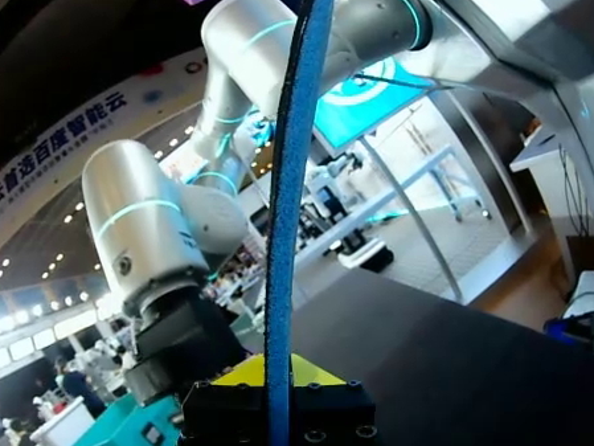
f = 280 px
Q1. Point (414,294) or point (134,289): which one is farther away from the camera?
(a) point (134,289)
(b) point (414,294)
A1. (b)

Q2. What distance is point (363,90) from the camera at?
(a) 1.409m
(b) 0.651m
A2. (a)

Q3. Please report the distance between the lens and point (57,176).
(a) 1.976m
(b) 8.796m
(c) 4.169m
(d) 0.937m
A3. (c)

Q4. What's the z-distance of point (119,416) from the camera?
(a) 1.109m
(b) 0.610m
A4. (b)

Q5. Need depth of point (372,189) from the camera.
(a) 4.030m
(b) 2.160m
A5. (a)

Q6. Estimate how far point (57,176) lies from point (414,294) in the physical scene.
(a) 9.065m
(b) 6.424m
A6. (b)

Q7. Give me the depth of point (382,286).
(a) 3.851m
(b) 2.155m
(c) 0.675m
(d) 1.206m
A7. (c)

